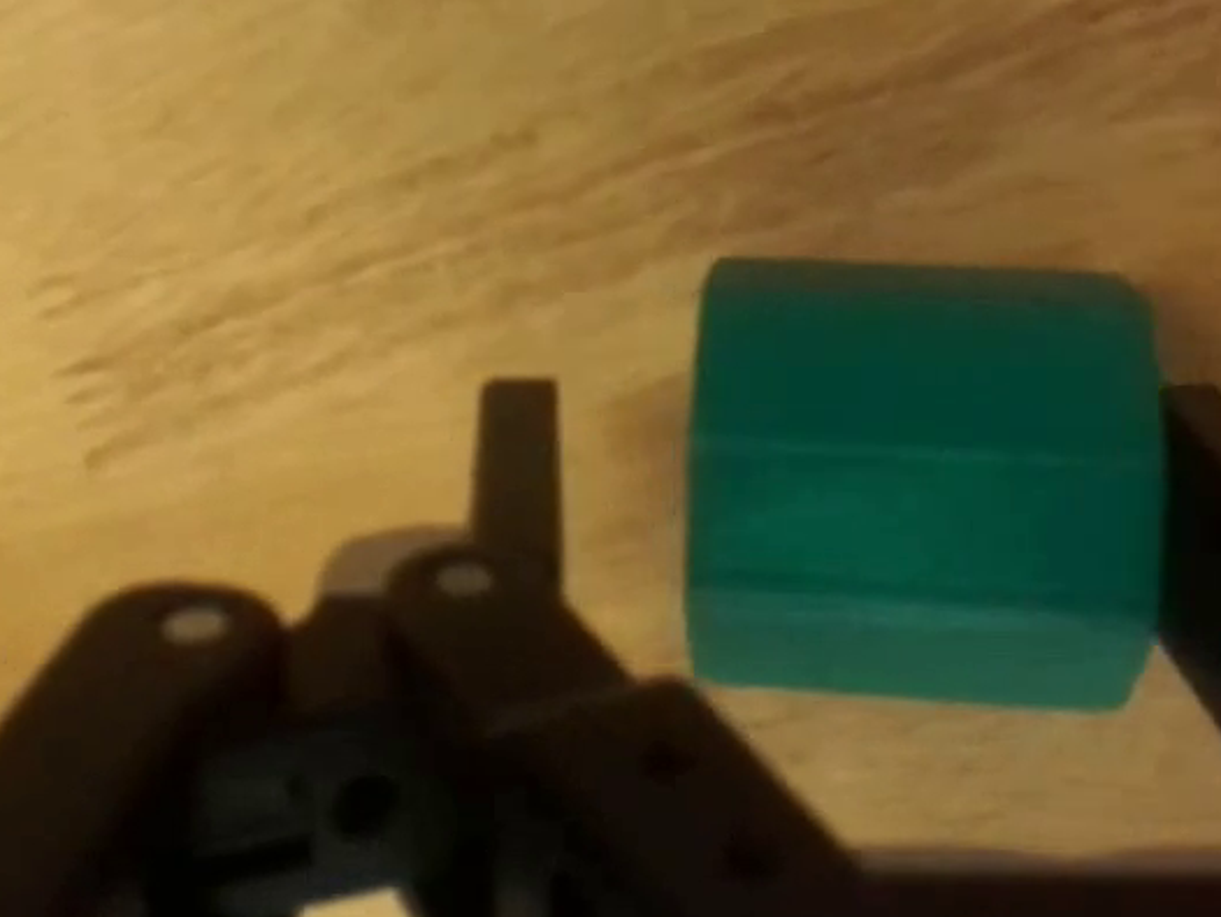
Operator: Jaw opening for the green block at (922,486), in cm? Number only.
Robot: 3.8
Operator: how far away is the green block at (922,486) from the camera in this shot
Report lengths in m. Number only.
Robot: 0.138
